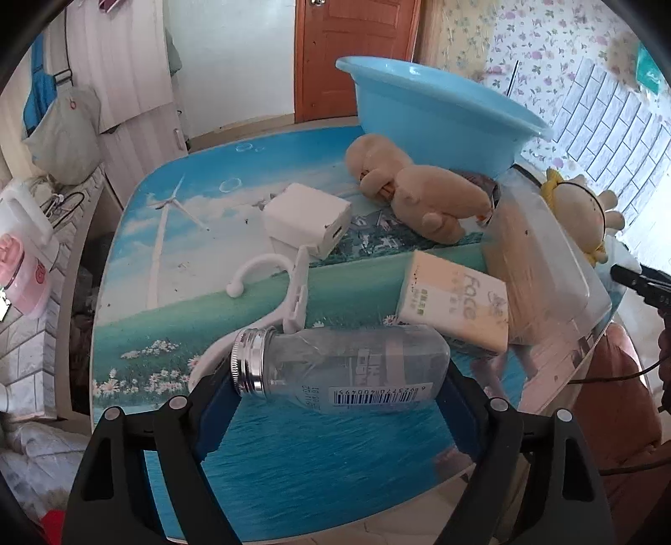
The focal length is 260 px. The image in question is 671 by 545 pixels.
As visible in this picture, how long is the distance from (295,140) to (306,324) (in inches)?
8.86

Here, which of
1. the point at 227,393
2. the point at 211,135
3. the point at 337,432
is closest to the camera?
the point at 227,393

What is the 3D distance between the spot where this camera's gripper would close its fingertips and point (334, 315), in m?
0.018

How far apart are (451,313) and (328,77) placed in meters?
1.764

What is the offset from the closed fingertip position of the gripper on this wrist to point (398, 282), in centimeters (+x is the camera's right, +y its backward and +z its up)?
(3.7, -2.3, 3.4)

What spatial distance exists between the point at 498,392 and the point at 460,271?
73mm

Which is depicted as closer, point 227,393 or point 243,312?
point 227,393

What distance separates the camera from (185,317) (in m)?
0.132

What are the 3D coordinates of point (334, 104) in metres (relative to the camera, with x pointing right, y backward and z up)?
(-0.014, -1.474, 1.210)

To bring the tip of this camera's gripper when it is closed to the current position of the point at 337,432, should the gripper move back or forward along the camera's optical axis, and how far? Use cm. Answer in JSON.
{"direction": "back", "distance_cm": 2.6}

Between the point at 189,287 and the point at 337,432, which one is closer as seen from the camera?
the point at 337,432

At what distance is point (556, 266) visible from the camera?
0.094 meters

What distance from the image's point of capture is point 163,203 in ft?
0.637

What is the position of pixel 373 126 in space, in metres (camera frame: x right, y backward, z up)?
(0.037, -0.225, 0.155)

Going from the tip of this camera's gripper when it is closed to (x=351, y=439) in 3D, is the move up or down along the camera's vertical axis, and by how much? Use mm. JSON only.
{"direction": "down", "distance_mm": 38}

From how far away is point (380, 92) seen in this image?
17.6 cm

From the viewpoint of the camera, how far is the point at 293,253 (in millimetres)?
163

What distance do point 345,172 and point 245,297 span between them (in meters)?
0.148

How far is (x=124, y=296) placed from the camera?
0.137m

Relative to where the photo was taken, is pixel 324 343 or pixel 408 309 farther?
pixel 408 309

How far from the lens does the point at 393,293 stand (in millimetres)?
149

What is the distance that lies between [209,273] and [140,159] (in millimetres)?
925

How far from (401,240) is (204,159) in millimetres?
232

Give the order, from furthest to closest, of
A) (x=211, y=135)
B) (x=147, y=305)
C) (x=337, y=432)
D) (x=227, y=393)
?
(x=211, y=135)
(x=147, y=305)
(x=337, y=432)
(x=227, y=393)

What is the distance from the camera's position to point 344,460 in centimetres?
9.6

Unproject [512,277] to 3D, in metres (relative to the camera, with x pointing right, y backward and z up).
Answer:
(0.106, -0.130, 0.002)

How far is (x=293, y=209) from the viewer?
0.151 m
